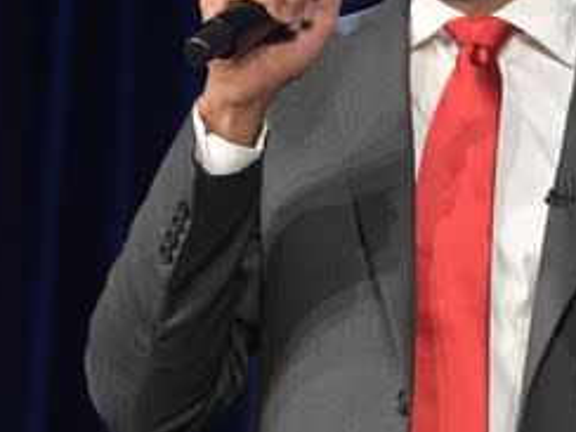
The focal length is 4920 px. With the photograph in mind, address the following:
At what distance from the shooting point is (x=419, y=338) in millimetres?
4251

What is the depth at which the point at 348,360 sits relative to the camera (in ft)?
13.9

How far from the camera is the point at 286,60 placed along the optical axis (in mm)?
4113

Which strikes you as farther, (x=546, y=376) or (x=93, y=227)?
(x=93, y=227)

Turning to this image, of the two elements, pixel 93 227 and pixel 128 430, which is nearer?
pixel 128 430

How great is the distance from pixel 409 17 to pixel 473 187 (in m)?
0.38

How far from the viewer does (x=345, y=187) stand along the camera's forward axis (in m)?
4.38

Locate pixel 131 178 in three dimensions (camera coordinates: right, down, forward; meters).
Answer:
(-0.27, -0.07, 8.52)

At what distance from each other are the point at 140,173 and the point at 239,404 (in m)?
0.44

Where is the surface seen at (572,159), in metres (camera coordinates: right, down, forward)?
(0.26, -0.05, 4.41)

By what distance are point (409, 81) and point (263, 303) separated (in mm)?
273

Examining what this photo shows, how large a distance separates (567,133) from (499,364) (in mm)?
293

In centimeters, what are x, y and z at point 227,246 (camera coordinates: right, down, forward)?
(-5, 3, 418)

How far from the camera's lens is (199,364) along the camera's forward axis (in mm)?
4236

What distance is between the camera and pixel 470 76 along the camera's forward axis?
178 inches

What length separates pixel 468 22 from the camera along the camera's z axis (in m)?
4.58

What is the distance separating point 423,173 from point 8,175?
4.25m

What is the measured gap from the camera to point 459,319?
13.9 feet

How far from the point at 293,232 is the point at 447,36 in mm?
344

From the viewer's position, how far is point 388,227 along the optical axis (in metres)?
4.31
